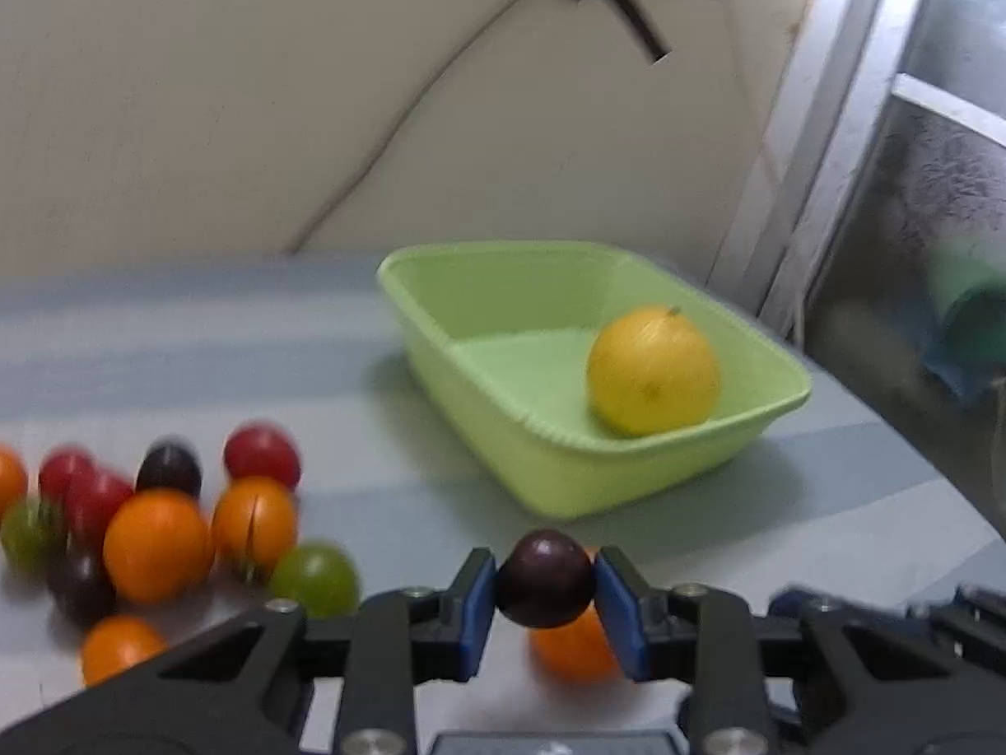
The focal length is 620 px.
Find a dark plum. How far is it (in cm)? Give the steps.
Pixel: (545, 580)
Opposite edges: (518, 624), (576, 541)
Size in the image = √((576 - 518)² + (624 - 541)²) = 101 px
Actual size ≈ 2.4 cm
Distance = focal length × actual size / size in the image = 620 × 2.4 / 101 = 14.7 cm
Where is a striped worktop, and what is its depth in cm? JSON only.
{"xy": [827, 505], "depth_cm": 29.1}
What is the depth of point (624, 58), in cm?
42.3
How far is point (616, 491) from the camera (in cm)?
22.4
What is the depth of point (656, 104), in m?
0.464
